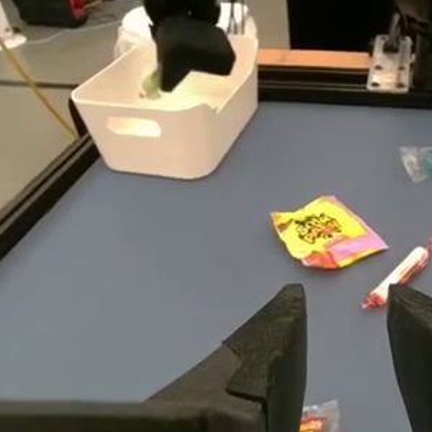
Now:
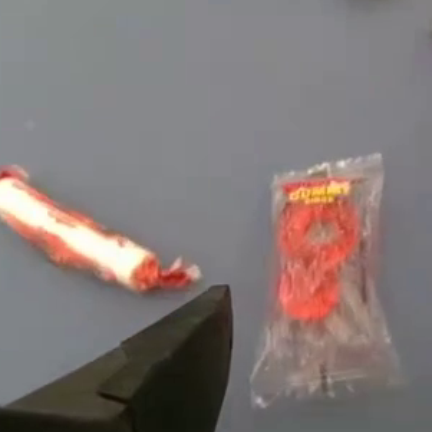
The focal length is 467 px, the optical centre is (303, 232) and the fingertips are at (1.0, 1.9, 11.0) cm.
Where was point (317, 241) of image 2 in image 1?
out of view
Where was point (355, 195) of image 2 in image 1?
[324, 429]
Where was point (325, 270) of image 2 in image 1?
out of view
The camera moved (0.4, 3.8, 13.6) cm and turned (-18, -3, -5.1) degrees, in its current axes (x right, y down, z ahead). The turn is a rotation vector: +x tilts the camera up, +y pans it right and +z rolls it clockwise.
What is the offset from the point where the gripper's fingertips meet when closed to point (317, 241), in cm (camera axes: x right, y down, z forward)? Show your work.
Match in image 1: out of view, so can't triangulate
Estimated depth ~ 14.3 cm
Right of the camera = (x - centre x) * depth / focal length = (317 - 303) * 14.3 / 467 = 0.4 cm
Down from the camera = (y - centre y) * depth / focal length = (241 - 232) * 14.3 / 467 = 0.3 cm
From the fingertips = (right, down, depth) - fingertips = (0.4, 0.3, 14.3) - (1.0, 1.9, 11.0) = (-0.6, -1.6, 3.3) cm
Would closing now pinch that exact spot? no
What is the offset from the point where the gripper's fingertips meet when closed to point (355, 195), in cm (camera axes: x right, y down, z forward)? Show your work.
Match in image 1: (324, 429)
Lens distortion: small
Without the rotation = (324, 429) rotated by (18, 3, 5.1) degrees = (336, 274)
Disparity in y = 274 - 195 = 79 px
Pixels from centre = 274 - 232 = 42 px
Depth = (focal length * move down - pixels from centre * move ahead) / disparity = (467 * 3.8 - 42 * 13.6) / 79 = (1774.6 - 571.2) / 79 = 1203.4 / 79 = 15.2 cm
Right of the camera = (x - centre x) * depth / focal length = (355 - 303) * 15.2 / 467 = 1.7 cm
Down from the camera = (y - centre y) * depth / focal length = (195 - 232) * 15.2 / 467 = -1.2 cm
From the fingertips = (right, down, depth) - fingertips = (1.7, -1.2, 15.2) - (1.0, 1.9, 11.0) = (0.7, -3.1, 4.2) cm
Would closing now pinch that exact spot? no
